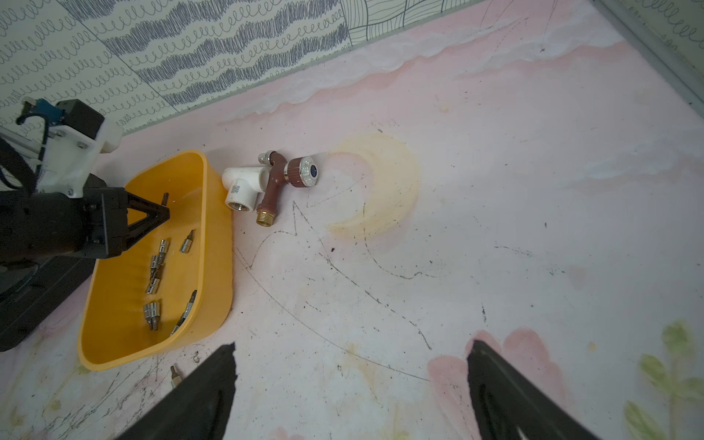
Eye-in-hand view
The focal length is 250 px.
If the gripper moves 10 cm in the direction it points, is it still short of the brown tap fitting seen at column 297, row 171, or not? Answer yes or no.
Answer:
Yes.
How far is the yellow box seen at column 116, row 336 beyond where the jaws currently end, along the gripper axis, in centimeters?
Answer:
About 14.0 cm.
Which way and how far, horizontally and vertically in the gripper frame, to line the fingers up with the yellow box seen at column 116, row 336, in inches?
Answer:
11.2 in left, then 6.6 in down.
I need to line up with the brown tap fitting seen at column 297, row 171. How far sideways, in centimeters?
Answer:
6.8 cm left.
